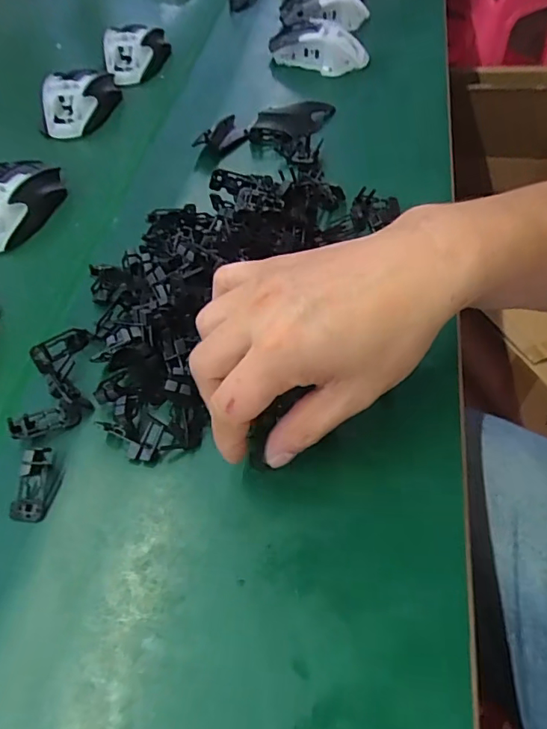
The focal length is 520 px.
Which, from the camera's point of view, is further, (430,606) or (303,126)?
(303,126)

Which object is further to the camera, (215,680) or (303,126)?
(303,126)

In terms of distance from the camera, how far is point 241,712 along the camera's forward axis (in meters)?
0.251

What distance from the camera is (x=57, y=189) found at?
0.481 meters

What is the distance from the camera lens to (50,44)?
1.046 m

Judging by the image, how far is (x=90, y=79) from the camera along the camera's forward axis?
53.9 cm

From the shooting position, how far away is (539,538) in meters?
0.363

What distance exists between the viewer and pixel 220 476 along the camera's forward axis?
1.049 feet

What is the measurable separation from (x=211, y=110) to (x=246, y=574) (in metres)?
0.521

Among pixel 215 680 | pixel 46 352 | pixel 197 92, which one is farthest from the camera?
pixel 197 92

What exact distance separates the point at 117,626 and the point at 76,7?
114.9 centimetres

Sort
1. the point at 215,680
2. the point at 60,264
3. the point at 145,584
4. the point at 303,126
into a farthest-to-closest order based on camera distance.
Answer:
the point at 303,126 > the point at 60,264 > the point at 145,584 > the point at 215,680

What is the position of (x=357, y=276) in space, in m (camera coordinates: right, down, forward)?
(0.041, -0.043, 0.255)

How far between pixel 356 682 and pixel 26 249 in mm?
409

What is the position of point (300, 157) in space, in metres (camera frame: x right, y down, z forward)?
(0.024, -0.190, 0.475)

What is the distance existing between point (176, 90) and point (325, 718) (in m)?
0.623

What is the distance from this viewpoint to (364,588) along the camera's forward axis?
28.2cm

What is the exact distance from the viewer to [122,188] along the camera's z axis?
498 mm

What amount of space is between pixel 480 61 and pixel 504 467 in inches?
54.20

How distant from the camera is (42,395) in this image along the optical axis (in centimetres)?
35.3

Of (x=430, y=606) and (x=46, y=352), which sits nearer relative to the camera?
(x=430, y=606)

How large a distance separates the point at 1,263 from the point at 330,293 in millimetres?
323

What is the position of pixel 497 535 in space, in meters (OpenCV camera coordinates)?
(0.160, 0.122, 0.368)
